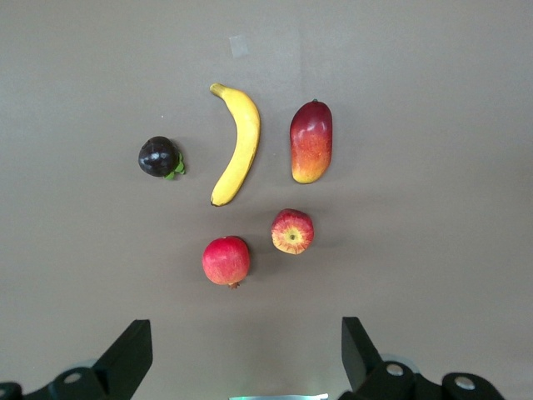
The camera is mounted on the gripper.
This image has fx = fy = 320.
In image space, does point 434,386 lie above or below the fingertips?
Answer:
Below.
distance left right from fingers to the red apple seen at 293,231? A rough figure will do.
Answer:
Right: 5 centimeters.
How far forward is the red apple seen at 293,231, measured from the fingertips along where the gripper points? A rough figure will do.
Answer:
About 33 centimeters.
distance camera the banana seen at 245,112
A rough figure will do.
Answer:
About 48 centimeters.
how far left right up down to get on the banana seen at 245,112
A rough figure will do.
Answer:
Left: 3 centimeters; up: 17 centimeters.
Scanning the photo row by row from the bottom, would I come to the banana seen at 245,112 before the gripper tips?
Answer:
No.
